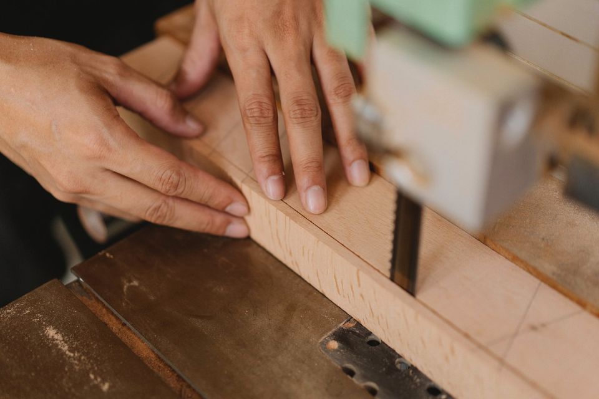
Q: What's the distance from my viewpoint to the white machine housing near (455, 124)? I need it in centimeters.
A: Somewhere near 41.9 centimeters.
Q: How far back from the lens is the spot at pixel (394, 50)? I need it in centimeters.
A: I'd estimate 42.3 centimeters.
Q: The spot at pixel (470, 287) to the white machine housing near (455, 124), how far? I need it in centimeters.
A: Best guess: 16.0 centimeters.
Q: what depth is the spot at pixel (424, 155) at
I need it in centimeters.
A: Its depth is about 43.9 centimeters.
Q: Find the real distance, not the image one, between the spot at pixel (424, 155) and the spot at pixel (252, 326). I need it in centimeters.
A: About 19.2 centimeters.
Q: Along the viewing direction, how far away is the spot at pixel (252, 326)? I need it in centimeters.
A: Its depth is about 58.1 centimeters.
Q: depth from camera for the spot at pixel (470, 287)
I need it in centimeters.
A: Estimated at 55.3 centimeters.
